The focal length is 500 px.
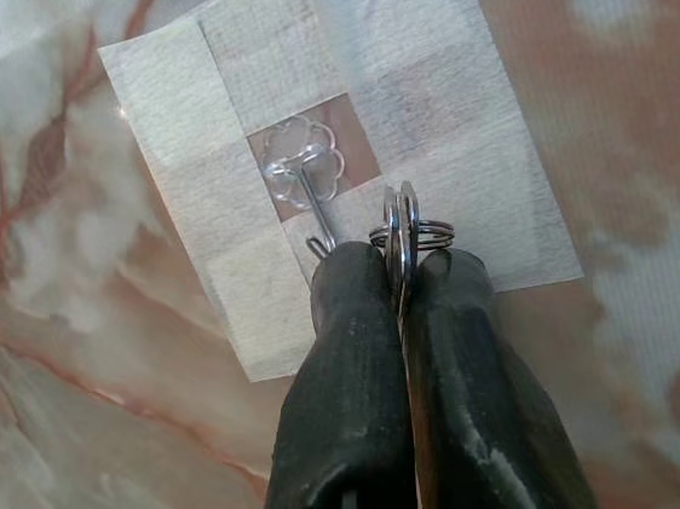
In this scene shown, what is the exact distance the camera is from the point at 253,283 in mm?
141

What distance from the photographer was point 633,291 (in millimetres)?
104

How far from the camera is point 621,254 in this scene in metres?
0.10

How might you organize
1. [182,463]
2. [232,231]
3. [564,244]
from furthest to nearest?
[182,463], [232,231], [564,244]

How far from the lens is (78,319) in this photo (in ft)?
0.58

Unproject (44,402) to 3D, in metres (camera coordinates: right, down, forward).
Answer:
(-0.121, 0.060, 0.203)

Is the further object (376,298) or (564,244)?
(564,244)

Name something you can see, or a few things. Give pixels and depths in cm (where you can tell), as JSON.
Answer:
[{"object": "keys", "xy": [403, 239], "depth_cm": 10.9}, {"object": "clear hook", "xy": [306, 185]}]

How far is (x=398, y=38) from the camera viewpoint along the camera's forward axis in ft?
0.35

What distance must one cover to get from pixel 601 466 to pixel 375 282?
0.08m

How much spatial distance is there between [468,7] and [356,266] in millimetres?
59

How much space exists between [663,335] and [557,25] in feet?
0.23

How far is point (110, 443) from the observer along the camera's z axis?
0.643 feet

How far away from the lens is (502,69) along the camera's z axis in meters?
0.10

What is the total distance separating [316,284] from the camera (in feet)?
0.33

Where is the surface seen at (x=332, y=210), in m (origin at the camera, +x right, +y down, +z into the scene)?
(-0.002, -0.011, 0.124)

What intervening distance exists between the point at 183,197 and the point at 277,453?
9.5 cm

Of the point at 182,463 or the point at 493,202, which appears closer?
the point at 493,202
